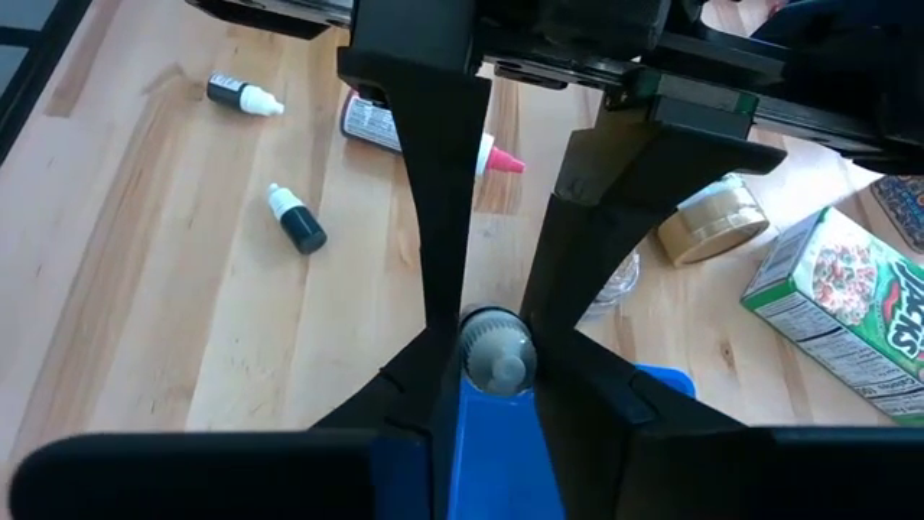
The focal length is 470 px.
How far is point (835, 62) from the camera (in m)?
0.100
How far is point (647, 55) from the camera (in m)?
0.098
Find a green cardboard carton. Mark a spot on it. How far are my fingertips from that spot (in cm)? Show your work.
Where the fingertips would meet: pixel (504, 336), depth: about 10.9 cm
Green cardboard carton: pixel (830, 295), depth: about 26.7 cm
Forward = object depth - fingertip depth = 26.7 - 10.9 = 15.8 cm
Right of the fingertips: about 20.4 cm
Down from the fingertips: about 0.4 cm
Total distance = sqrt(forward^2 + right^2 + down^2) = sqrt(15.8^2 + 20.4^2 + 0.4^2) = 25.8 cm
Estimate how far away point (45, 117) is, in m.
0.294
